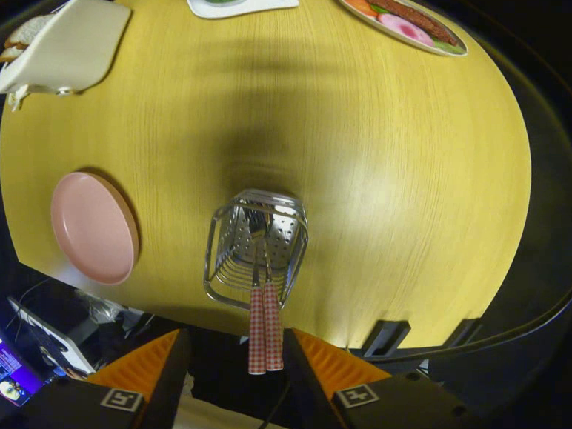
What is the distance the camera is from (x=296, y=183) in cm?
26.4

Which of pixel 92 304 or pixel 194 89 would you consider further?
pixel 92 304

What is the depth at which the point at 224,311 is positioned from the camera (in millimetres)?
322

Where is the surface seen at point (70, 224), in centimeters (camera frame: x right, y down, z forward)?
(-36.9, 0.7, 29.8)

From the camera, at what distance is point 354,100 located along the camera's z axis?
9.36 inches

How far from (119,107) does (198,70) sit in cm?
12.9

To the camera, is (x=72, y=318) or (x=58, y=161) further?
(x=72, y=318)

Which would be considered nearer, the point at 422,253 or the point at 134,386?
the point at 134,386

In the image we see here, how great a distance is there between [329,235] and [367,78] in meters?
0.219

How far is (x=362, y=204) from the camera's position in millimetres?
264

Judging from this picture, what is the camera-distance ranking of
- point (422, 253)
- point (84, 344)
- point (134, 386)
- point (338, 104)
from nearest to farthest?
point (134, 386)
point (338, 104)
point (422, 253)
point (84, 344)

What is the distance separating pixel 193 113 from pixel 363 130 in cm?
19.3

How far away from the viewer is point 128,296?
0.338m

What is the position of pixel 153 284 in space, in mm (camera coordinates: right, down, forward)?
(-205, 124, 322)

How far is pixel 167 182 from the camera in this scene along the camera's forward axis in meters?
0.277

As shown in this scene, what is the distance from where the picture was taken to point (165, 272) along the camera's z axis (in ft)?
1.026

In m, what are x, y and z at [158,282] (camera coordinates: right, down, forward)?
(-0.193, 0.118, 0.320)

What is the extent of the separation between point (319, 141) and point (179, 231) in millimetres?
214

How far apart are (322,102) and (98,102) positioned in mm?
319

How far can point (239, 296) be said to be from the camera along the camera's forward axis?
307 millimetres

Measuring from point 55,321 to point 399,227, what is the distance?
1330mm

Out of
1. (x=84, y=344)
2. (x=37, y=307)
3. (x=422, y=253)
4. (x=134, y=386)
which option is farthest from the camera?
(x=84, y=344)

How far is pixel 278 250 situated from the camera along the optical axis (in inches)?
10.55
